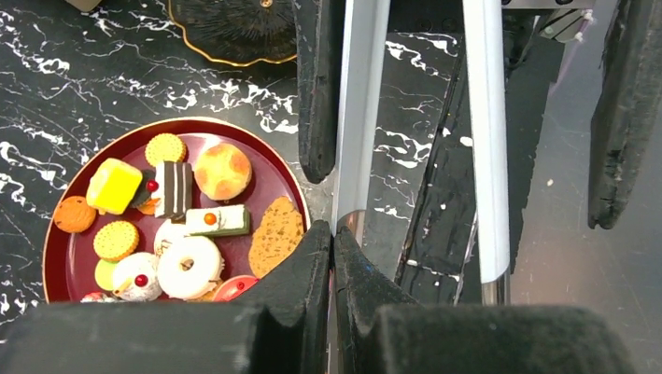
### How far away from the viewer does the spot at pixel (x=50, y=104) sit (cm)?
The spot at pixel (x=50, y=104) sits 53.6 cm from the camera.

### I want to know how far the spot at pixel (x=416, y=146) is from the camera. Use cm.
The camera's distance to the spot at pixel (x=416, y=146) comes out to 50.1 cm.

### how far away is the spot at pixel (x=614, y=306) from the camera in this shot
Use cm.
In this image, the depth of the spot at pixel (x=614, y=306) is roughly 44.2 cm.

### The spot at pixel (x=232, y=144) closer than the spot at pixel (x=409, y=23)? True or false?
False

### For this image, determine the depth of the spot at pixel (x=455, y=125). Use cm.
The spot at pixel (x=455, y=125) has a depth from the camera of 50.9 cm.

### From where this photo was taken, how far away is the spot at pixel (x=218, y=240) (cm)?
The distance between the lens and the spot at pixel (x=218, y=240) is 47.3 cm.

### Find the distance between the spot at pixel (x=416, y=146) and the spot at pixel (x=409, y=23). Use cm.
The straight-line distance between the spot at pixel (x=416, y=146) and the spot at pixel (x=409, y=23) is 35.5 cm.

